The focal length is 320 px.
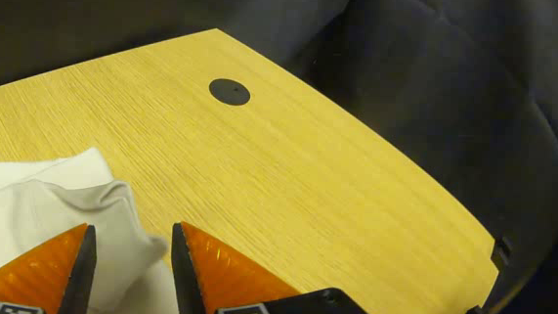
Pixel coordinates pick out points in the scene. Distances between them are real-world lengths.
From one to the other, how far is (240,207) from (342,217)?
11.8 centimetres

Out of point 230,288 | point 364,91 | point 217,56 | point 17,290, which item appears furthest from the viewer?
point 364,91

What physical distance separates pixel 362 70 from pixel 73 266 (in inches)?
28.22

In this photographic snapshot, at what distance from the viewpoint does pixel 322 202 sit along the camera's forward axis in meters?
0.33

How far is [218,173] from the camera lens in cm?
29.3

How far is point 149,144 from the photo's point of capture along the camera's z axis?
275mm

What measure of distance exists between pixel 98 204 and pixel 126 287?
0.233ft

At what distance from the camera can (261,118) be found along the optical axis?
1.232ft

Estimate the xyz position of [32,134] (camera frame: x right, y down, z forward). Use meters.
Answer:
(-0.217, -0.016, 0.215)

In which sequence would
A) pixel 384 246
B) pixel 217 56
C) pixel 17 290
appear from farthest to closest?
pixel 217 56, pixel 384 246, pixel 17 290

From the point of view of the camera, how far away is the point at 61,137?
0.758 ft

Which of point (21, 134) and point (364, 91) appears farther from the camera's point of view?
point (364, 91)

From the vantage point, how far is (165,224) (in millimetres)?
232

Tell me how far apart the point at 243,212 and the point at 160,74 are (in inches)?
8.47

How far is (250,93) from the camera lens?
0.40m

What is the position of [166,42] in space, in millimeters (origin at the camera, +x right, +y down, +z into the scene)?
(-155, -187, 399)

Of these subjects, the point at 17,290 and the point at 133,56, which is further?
the point at 133,56

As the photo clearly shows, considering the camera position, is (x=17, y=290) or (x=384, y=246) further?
(x=384, y=246)

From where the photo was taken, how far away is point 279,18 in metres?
0.56

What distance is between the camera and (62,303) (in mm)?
68

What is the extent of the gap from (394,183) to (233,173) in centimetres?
24.2

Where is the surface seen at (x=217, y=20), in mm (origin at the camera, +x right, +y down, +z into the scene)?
(-90, -259, 473)

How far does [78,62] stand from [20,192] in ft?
0.70
